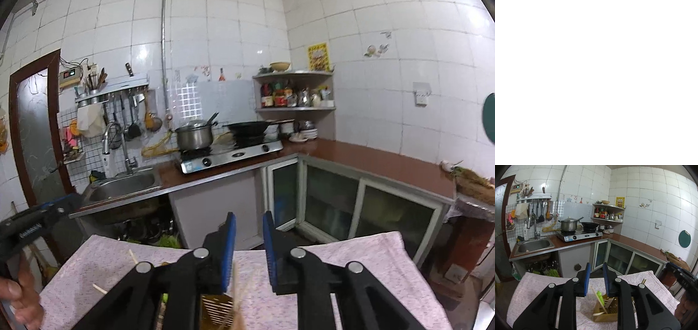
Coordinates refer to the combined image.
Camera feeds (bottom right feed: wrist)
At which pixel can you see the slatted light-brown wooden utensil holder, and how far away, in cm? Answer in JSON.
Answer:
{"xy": [609, 306], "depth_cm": 27.6}

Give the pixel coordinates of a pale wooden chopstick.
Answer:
[595, 292]

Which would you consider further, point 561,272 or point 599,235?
point 599,235

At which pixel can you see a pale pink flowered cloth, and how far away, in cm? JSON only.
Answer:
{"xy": [536, 287], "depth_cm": 30.5}

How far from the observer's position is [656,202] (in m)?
1.078

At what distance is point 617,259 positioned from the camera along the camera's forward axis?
1442 millimetres

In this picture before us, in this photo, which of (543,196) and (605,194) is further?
(605,194)

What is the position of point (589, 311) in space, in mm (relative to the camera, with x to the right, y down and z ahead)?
(-32, 301, 267)

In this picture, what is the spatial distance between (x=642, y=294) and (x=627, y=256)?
4.307ft

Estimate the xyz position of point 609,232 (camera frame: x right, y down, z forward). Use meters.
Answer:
(0.311, -0.313, 1.802)

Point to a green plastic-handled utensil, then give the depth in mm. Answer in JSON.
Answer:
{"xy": [600, 297], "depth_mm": 223}

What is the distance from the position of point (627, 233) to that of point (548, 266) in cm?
179.1

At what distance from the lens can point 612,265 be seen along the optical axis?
154.9 cm

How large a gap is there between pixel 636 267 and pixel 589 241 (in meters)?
0.885

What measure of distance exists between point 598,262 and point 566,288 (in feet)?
4.899

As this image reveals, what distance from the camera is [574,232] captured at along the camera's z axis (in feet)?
3.719

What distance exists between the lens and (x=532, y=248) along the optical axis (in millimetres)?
714

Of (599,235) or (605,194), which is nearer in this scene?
(599,235)

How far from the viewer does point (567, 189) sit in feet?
3.528

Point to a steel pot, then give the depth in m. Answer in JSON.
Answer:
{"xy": [568, 224], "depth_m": 0.999}

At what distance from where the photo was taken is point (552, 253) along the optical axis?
0.991 m

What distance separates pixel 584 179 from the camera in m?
1.192
